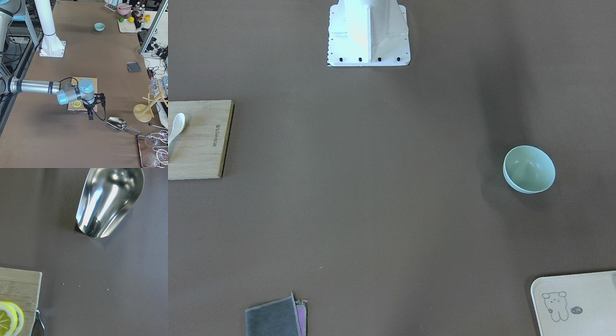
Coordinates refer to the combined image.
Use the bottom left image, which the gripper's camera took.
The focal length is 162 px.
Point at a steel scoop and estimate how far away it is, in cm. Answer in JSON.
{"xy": [109, 201], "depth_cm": 29.4}
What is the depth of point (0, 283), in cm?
26.5
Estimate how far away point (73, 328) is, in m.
0.283
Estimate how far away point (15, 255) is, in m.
0.289
